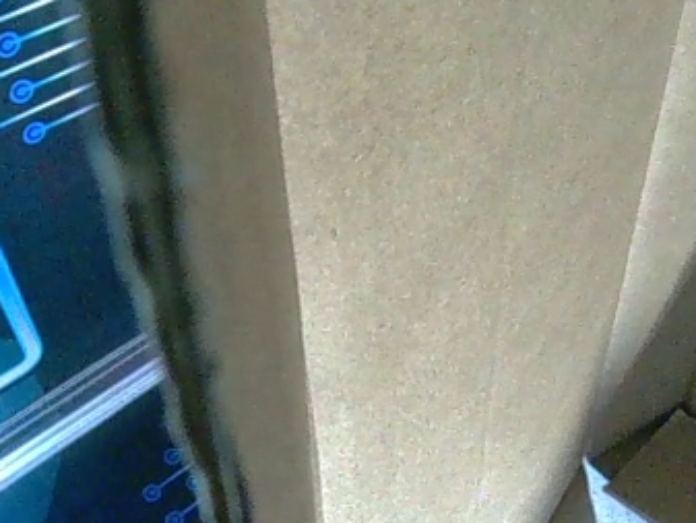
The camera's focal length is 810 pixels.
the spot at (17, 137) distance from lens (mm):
565
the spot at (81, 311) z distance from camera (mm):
736
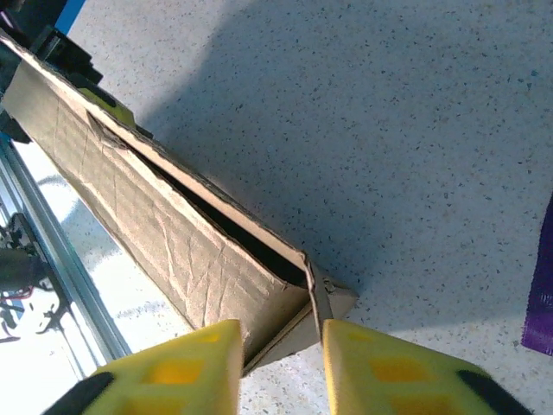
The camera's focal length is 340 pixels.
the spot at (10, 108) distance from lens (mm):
252
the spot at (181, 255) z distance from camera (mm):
149
